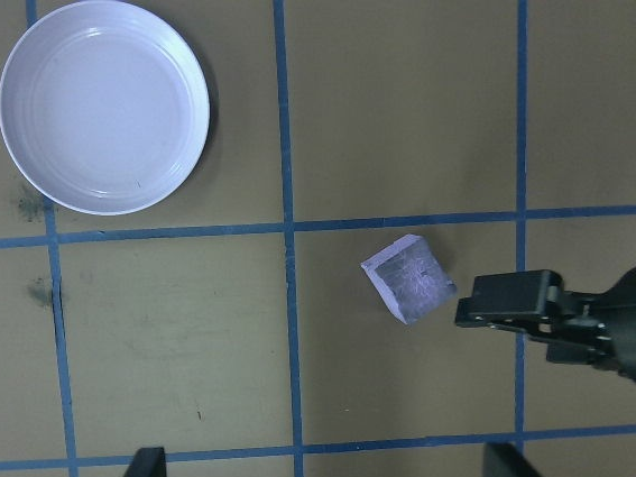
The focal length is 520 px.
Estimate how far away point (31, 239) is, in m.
0.524
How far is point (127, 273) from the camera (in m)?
0.530
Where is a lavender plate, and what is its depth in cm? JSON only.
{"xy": [103, 107], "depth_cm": 50.9}
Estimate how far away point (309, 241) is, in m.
0.532
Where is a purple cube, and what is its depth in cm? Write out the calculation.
Pixel: (409, 278)
Opposite edges: (381, 296), (437, 260)
Size in pixels = √((437 - 381)² + (296 - 260)²) = 67 px
True size ≈ 6.5 cm
Depth = focal length · true size / size in pixels = 520 · 6.5 / 67 = 50.4 cm
